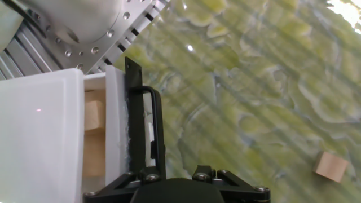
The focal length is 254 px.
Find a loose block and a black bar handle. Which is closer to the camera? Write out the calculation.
Loose block: at (331, 166), depth ~ 33.0 cm
Black bar handle: at (158, 127), depth ~ 27.3 cm
Depths: 27.3 < 33.0
Closer: black bar handle
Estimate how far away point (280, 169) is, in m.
0.374
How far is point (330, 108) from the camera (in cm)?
36.9
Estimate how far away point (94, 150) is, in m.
0.288
